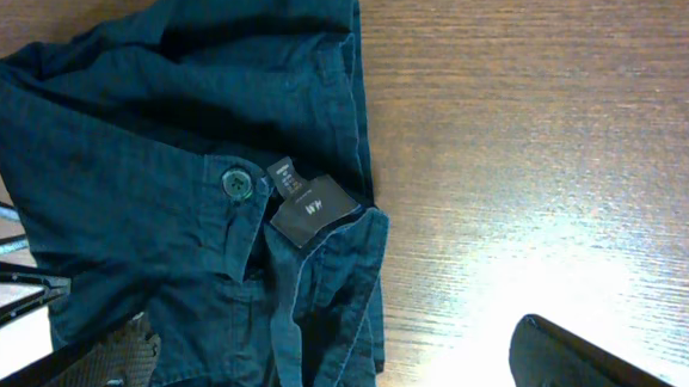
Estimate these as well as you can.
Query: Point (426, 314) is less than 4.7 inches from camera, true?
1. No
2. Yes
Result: 1
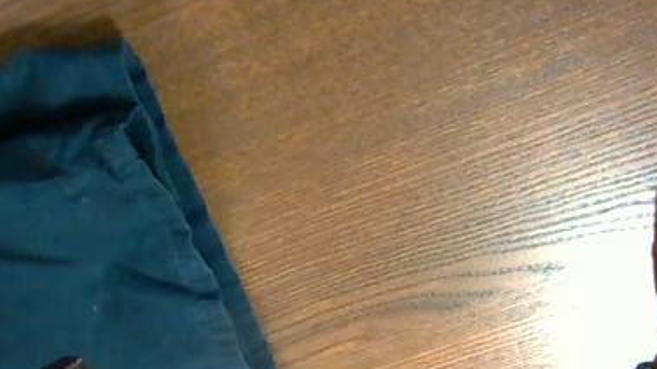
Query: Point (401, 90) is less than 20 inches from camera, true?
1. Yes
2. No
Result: 1
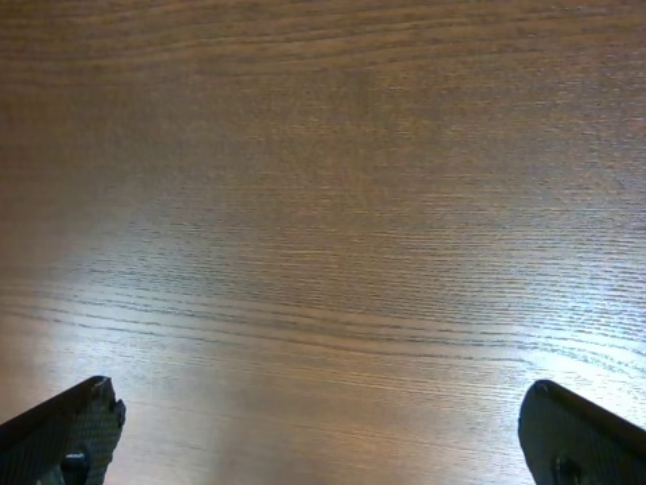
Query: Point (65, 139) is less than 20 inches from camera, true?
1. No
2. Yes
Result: 2
